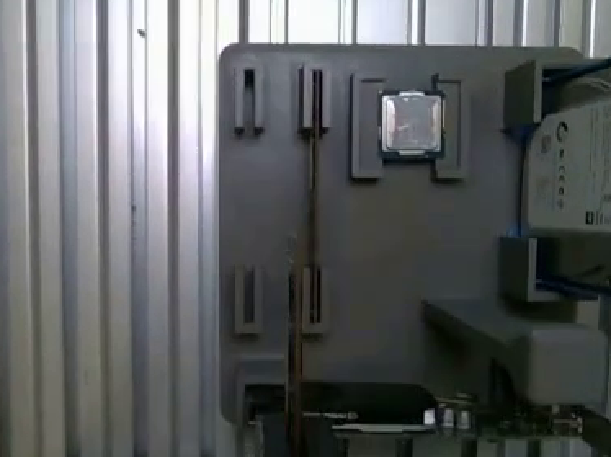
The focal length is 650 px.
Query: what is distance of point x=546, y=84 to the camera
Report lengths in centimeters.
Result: Roughly 35 cm.
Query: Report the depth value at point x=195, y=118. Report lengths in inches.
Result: About 14 in.
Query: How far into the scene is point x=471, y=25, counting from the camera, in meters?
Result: I'd say 0.38 m.
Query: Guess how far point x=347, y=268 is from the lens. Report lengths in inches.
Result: Close to 14 in.
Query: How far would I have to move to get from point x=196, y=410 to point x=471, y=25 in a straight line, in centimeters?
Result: 27 cm or so.
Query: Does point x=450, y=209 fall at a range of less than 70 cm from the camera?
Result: yes
